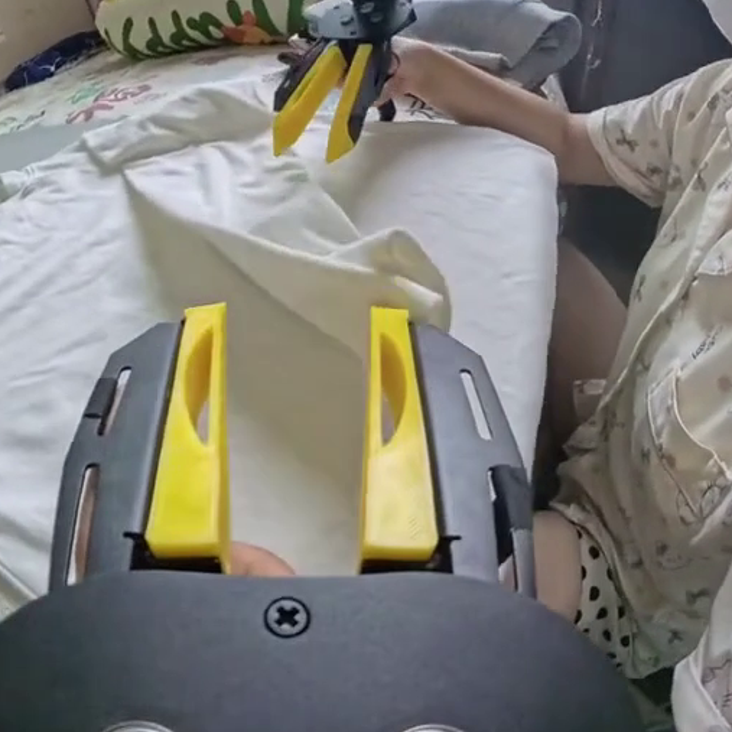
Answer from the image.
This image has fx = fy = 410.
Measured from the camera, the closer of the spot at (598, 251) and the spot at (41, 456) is the spot at (41, 456).
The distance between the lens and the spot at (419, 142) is 544 mm.
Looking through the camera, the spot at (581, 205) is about 1230 mm away.
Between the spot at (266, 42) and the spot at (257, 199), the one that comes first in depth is the spot at (257, 199).
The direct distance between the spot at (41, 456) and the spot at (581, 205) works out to 1532 mm.
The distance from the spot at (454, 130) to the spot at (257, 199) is 339 mm.
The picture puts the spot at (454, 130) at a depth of 562 mm.
